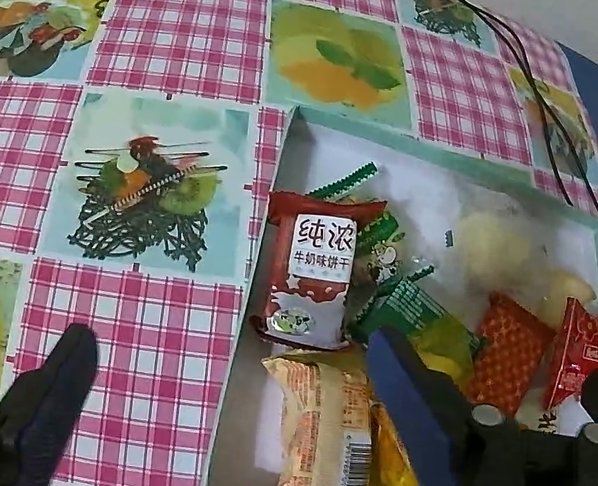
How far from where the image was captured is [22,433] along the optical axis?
0.061 m

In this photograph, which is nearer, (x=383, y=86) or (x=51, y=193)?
(x=51, y=193)

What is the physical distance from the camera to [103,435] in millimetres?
191

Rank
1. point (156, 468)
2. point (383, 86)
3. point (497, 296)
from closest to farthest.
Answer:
point (156, 468) → point (497, 296) → point (383, 86)

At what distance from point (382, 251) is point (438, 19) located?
0.272 metres

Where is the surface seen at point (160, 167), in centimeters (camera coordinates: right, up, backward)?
(-8.5, 4.6, -24.9)

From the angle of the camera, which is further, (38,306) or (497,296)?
(497,296)

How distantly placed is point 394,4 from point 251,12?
14.7cm

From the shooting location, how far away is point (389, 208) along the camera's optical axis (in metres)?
0.278

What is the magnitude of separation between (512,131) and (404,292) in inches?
8.48

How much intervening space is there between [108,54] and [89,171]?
0.096 meters

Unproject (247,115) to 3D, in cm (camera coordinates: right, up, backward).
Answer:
(-3.3, 8.5, -27.6)

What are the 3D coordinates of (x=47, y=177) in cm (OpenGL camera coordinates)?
(-15.4, 4.0, -22.6)

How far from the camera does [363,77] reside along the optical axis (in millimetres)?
310

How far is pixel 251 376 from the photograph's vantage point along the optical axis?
22.0 cm

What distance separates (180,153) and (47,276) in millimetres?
112

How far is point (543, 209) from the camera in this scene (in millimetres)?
304

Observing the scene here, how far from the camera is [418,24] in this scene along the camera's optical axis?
35.5 cm

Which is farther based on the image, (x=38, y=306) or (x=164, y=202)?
(x=164, y=202)

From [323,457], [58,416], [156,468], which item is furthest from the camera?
[156,468]

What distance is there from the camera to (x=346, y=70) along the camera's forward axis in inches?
12.12

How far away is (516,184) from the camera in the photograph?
291mm

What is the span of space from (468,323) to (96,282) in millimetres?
234
